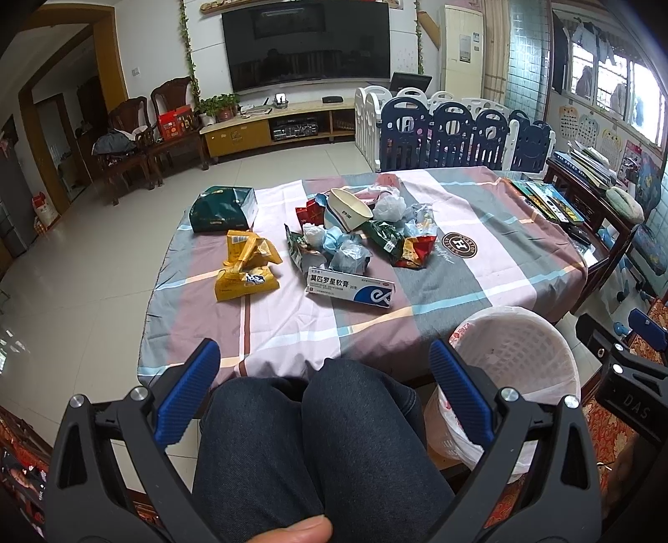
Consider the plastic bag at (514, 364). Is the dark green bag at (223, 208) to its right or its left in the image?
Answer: Left.
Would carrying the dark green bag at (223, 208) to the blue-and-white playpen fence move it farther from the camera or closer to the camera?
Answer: Farther.
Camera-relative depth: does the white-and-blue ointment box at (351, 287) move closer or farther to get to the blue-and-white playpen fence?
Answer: Farther.
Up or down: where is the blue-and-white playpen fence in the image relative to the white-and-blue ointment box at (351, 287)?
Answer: Up.
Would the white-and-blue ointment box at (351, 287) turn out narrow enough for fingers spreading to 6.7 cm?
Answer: Yes.
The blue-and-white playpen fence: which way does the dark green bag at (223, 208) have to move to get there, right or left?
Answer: Right.
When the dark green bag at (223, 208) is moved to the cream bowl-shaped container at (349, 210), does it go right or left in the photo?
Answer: Right.
